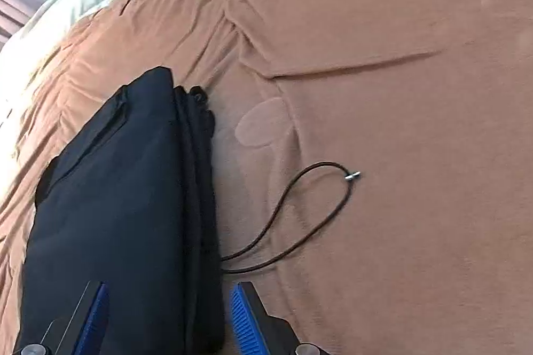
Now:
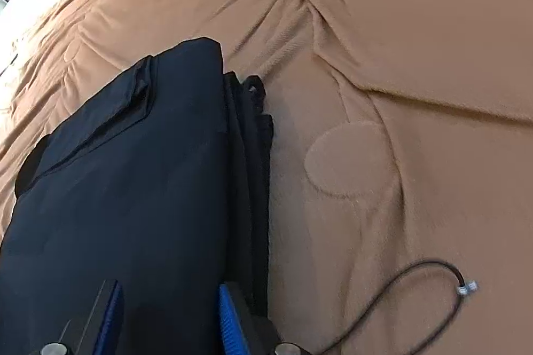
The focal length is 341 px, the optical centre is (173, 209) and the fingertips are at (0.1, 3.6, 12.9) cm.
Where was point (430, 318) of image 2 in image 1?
[330, 203]
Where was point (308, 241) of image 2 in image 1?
[241, 177]
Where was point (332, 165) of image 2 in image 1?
[252, 129]
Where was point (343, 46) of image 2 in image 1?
[259, 53]
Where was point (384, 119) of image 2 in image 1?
[284, 92]
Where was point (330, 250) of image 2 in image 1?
[255, 178]
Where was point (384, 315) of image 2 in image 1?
[296, 207]
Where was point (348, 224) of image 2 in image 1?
[265, 159]
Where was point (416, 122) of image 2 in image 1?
[307, 88]
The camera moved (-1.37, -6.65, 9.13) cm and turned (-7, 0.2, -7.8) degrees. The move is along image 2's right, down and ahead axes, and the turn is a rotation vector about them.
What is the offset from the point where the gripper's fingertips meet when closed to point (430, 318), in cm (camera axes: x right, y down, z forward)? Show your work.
Same point in image 1: (330, 203)
Lens distortion: too large to triangulate
Depth: about 11.6 cm
Right of the camera: about 11.7 cm
Down from the camera: about 5.0 cm
From the fingertips = (right, down, depth) - fingertips = (11.7, 5.0, 11.6) - (0.1, 3.6, 12.9) = (11.6, 1.4, -1.3) cm
Is that point where the fingertips would close? no
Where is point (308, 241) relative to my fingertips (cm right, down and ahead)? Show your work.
Same point in image 1: (241, 177)
Lens distortion: small
Without the rotation = (241, 177) rotated by (7, -0.2, 7.8) degrees = (248, 144)
Disparity in y = 144 - 241 = -97 px
Pixels from centre = 144 - 209 = -65 px
Depth = (focal length * move down - pixels from centre * move ahead) / disparity = (341 * (-6.65) - (-65) * 9.13) / (-97) = (-2267.65 - (-593.45)) / (-97) = -1674.2 / (-97) = 17.3 cm
Right of the camera: about 7.3 cm
Down from the camera: about 1.7 cm
From the fingertips = (right, down, depth) - fingertips = (7.3, 1.7, 17.3) - (0.1, 3.6, 12.9) = (7.2, -1.9, 4.4) cm
Is that point where the fingertips would close? no
